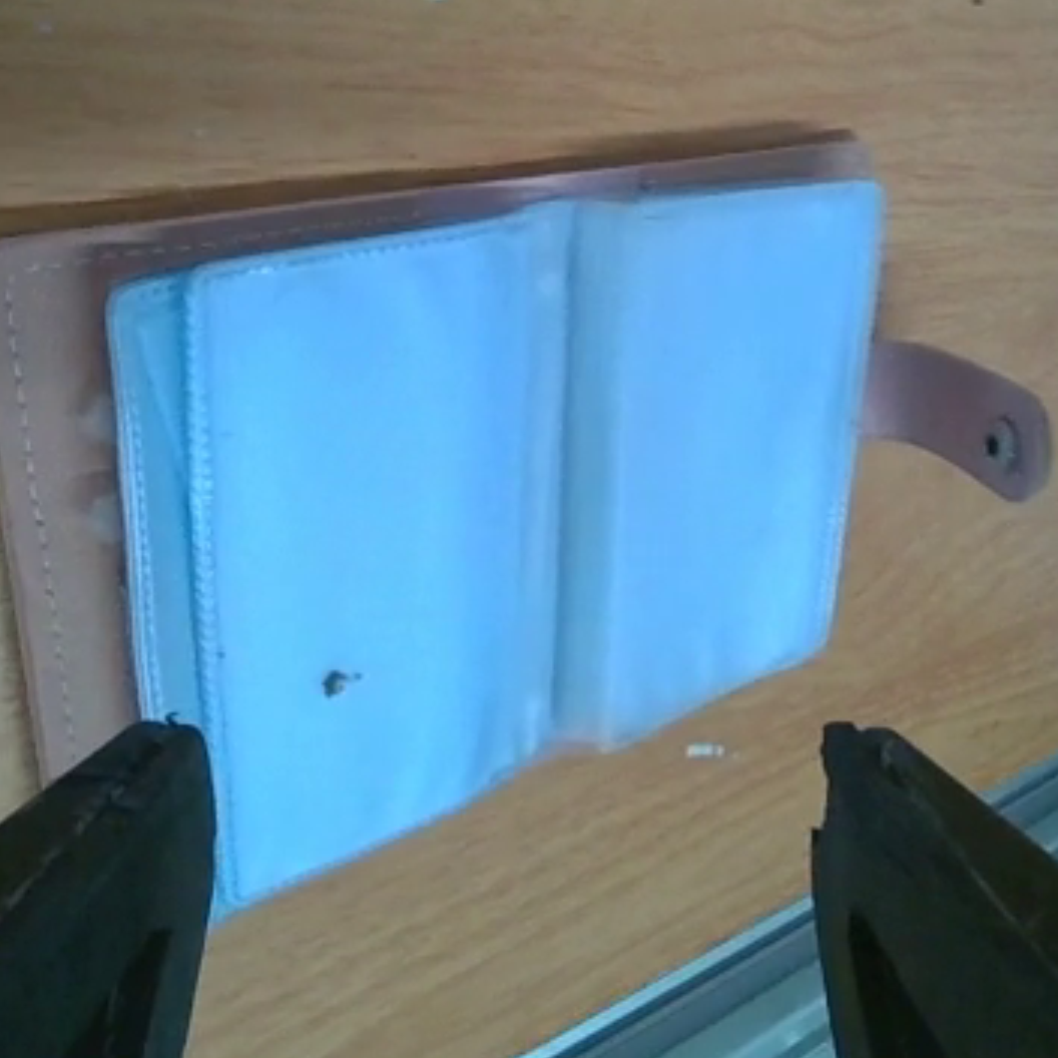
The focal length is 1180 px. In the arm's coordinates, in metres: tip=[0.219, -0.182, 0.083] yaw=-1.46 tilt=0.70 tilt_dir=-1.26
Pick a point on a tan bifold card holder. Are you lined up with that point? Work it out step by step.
Tan bifold card holder: at (425, 488)
Spot straight below the gripper: (176, 518)
Offset right in the image: about 0.037 m
Offset up in the image: about -0.006 m (measured in the arm's xy plane; from this camera angle, the point appears above the landing spot)
Image right, in the arm's axes = (cos(yaw), sin(yaw)) = (cos(-1.46), sin(-1.46)) = (0.111, -0.994)
Image up, in the arm's axes = (-sin(yaw), cos(yaw)) = (0.994, 0.111)
Move = offset right * image right + offset up * image up = 0.037 * (0.111, -0.994) + (-0.006) * (0.994, 0.111) = (-0.002, -0.037) m
Target = tip + move = (0.219, -0.182) + (-0.002, -0.037) = (0.217, -0.219) m
Length of the move = sqrt((-0.002)^2 + (-0.037)^2) = 0.037 m
Lined up (within 0.02 m)? 0.037 >= 0.02, so no
